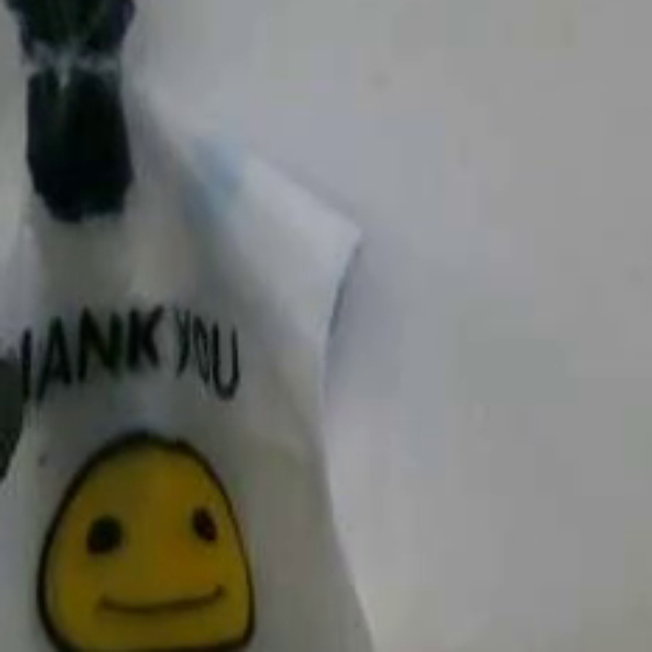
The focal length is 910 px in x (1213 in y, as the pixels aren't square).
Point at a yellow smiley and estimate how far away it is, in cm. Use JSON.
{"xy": [146, 583], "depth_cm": 43.0}
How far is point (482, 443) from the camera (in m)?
0.405
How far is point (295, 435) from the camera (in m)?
0.398
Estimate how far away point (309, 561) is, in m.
0.410
